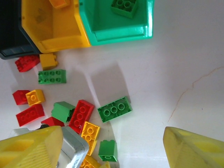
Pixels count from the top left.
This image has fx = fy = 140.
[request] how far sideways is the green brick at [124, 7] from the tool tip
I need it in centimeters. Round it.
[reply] Approximately 2 centimeters right.
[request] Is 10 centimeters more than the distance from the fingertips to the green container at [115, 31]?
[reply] no
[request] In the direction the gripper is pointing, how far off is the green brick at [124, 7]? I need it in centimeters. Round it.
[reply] 24 centimeters more.
